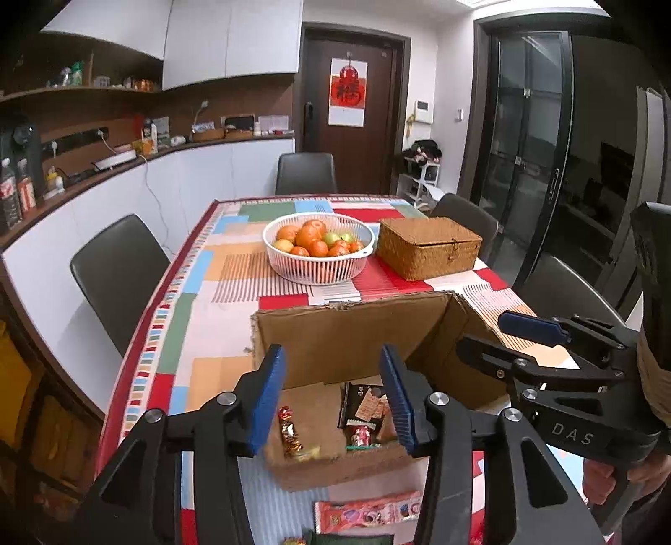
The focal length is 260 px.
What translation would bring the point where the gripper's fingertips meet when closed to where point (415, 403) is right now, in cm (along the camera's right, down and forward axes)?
(2.9, 0.6, -5.1)

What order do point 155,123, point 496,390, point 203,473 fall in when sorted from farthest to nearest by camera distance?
point 155,123
point 496,390
point 203,473

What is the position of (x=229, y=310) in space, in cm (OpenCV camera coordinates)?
(-19.4, 4.7, 45.7)

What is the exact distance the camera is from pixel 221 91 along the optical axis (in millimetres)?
1473

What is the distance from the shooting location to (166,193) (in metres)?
1.35

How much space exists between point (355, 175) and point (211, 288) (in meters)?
2.17

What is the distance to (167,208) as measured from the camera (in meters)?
1.39

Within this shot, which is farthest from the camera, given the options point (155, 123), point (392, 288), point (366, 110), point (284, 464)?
point (366, 110)

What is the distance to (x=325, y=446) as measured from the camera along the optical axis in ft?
0.86

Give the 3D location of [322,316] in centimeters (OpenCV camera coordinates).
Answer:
(-1.0, 3.1, 25.8)

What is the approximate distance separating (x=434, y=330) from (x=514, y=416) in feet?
0.88

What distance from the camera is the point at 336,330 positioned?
274 mm

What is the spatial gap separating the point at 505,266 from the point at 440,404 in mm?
1870

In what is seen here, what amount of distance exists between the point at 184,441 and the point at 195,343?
0.38 meters

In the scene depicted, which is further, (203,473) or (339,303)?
(339,303)

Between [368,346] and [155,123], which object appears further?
[155,123]

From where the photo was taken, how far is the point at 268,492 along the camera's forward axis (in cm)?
21.3

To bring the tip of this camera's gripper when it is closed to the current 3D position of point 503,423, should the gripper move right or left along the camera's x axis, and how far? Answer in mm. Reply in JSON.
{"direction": "right", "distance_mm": 56}

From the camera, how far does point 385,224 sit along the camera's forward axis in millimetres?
598

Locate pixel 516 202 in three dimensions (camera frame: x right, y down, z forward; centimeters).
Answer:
(121.0, -54.9, 132.4)

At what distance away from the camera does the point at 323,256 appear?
52.0 centimetres

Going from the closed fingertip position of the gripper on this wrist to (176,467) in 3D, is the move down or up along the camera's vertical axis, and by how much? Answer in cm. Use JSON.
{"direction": "down", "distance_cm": 2.4}

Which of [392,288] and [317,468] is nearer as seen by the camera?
[317,468]

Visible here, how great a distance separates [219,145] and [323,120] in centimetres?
96.9

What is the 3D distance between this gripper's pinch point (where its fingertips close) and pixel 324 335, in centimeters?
14.7

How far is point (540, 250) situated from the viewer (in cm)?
118.3

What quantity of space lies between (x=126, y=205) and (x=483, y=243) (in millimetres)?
1515
